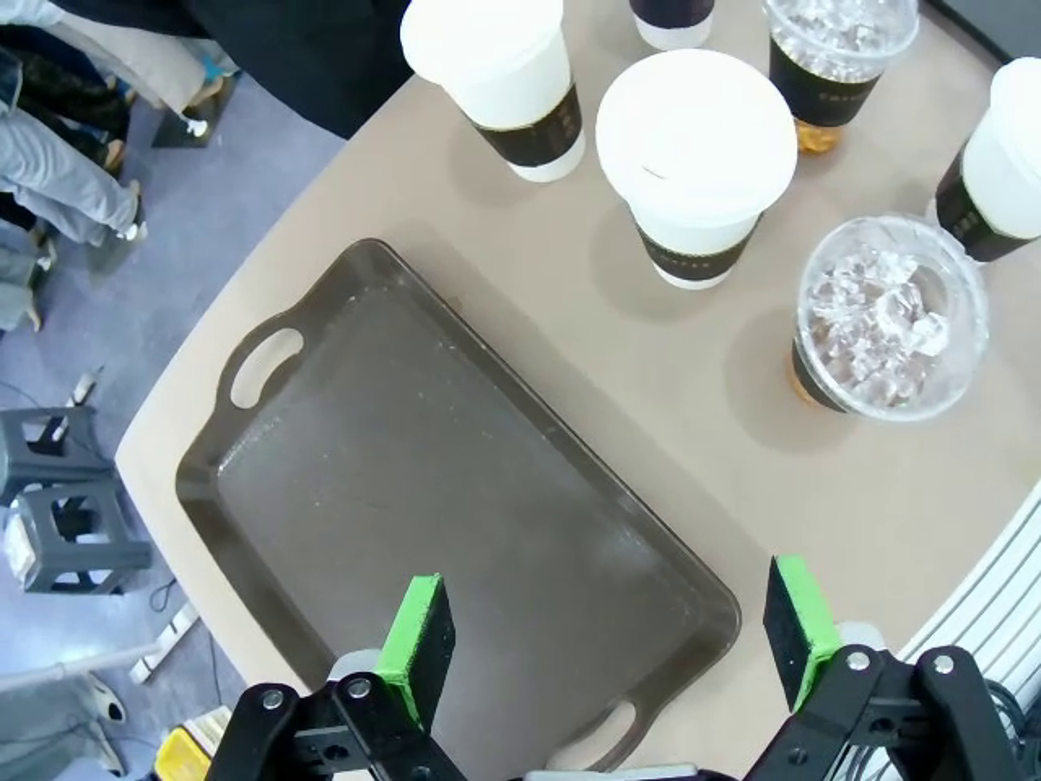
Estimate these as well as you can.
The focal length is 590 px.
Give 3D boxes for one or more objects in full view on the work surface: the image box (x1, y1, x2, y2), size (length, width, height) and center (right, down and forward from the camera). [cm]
- white paper cup: [595, 49, 797, 290], [8.4, 8.3, 17.3], [9.7, -10.6, 30.3] cm

